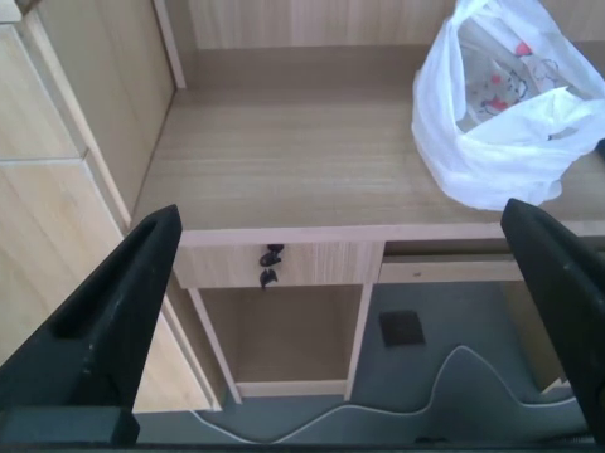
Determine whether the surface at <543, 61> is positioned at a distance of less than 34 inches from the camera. Yes
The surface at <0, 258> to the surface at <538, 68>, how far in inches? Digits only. 31.2
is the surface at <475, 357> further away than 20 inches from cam Yes
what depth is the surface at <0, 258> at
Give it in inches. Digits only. 20.2
